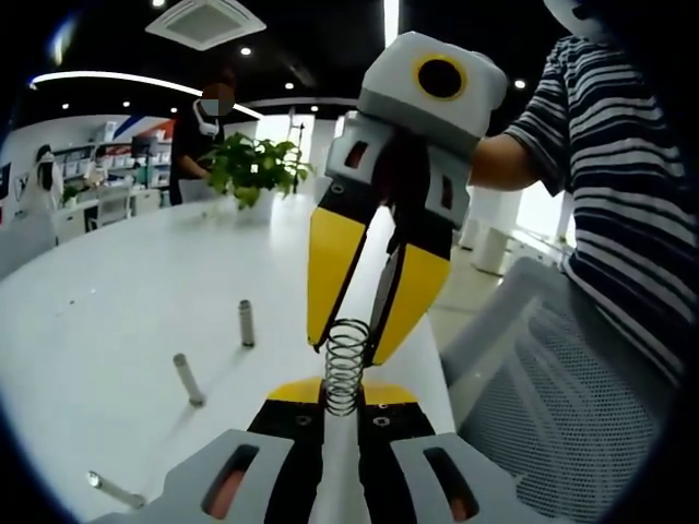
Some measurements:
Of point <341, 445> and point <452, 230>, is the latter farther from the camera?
Nope

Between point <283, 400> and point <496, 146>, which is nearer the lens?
Point <283, 400>

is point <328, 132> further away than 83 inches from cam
Yep

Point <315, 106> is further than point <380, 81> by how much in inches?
161.7 inches

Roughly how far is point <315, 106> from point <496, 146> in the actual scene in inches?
211.8 inches

